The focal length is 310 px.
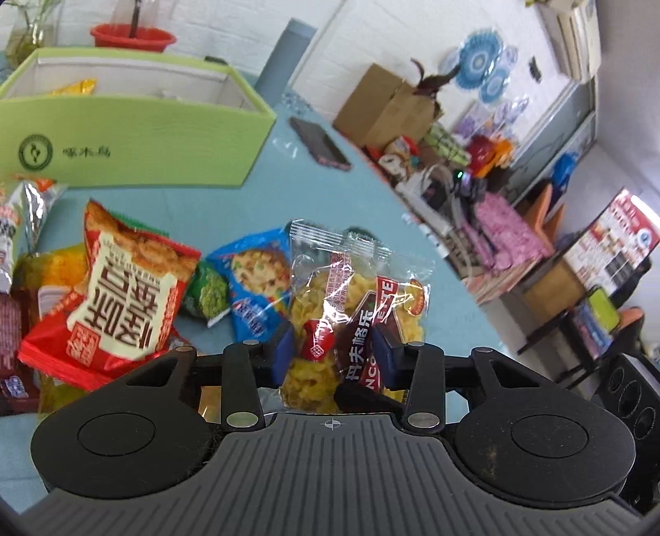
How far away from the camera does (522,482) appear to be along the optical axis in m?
0.04

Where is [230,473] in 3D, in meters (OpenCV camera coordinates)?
(-0.020, 0.040, 0.044)

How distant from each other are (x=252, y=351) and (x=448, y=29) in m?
1.18

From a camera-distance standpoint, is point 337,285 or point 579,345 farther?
point 579,345

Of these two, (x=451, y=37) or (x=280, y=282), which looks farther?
(x=451, y=37)

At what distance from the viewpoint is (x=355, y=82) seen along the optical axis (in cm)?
86.4

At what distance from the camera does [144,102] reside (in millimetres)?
185

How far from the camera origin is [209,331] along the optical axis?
7.85 inches

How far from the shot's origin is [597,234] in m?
1.87

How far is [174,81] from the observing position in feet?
1.01

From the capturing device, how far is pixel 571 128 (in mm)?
2035

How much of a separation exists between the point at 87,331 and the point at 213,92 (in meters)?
0.37

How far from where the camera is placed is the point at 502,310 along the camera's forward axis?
7.216ft

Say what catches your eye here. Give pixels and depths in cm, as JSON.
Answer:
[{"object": "box", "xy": [136, 136], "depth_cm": 20.4}, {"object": "table", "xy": [256, 215], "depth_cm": 31.2}, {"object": "phone", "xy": [320, 142], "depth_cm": 52.1}, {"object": "galette packet", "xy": [351, 313], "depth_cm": 13.4}]

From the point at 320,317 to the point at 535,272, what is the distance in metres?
2.93

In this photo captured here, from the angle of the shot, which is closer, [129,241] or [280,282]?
[129,241]

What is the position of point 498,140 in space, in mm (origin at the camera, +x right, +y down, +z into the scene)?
(996, -723, 1602)

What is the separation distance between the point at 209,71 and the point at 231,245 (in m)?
0.26
